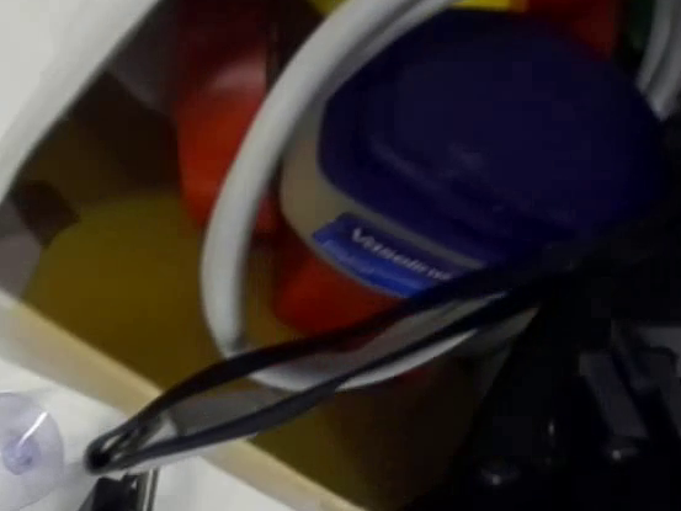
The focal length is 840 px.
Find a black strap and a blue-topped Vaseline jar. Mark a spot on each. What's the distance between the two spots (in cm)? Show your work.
Black strap: at (238, 366), depth: about 15.9 cm
Blue-topped Vaseline jar: at (459, 165), depth: about 14.6 cm
Offset across the image: about 5.5 cm
Depth offset = 15.9 - 14.6 = 1.3 cm
Total distance = sqrt(offset across the image^2 + depth offset^2) = sqrt(5.5^2 + 1.3^2) = 5.7 cm
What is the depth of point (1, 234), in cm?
16.8
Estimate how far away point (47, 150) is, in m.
0.19
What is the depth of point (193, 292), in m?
0.21
